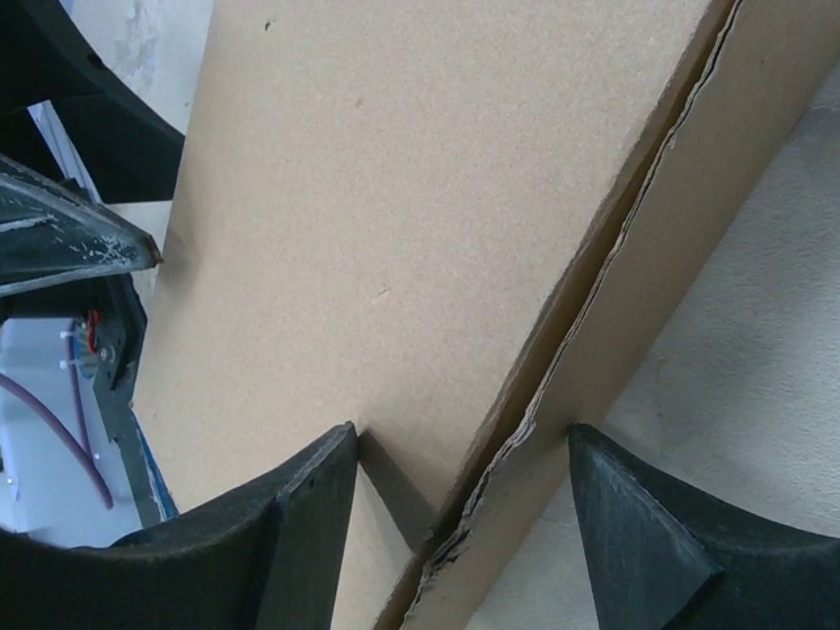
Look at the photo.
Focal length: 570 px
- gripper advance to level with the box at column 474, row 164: 0.025m.
